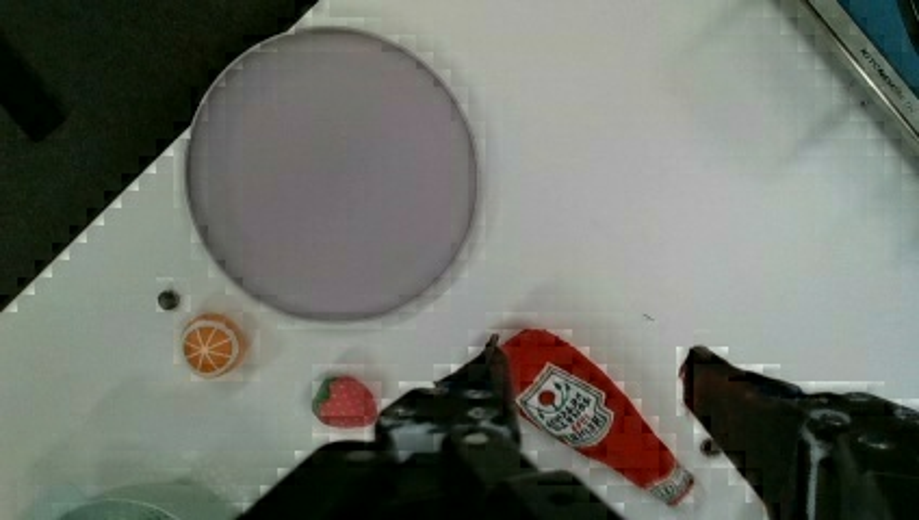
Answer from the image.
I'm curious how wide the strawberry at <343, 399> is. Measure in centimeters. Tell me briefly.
Measured across, the strawberry at <343, 399> comes to 5.4 centimeters.
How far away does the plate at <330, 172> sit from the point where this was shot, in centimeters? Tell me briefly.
The camera is separated from the plate at <330, 172> by 53.8 centimeters.
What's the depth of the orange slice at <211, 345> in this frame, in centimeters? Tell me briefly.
The z-distance from the camera to the orange slice at <211, 345> is 57.0 centimeters.
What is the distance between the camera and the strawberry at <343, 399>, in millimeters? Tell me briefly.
The camera sees the strawberry at <343, 399> at a depth of 575 millimeters.
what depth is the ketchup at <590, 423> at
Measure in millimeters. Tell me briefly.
The ketchup at <590, 423> has a depth from the camera of 565 millimeters.
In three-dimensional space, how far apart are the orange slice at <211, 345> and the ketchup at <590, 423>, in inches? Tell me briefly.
As the crow flies, the orange slice at <211, 345> to the ketchup at <590, 423> is 12.9 inches.
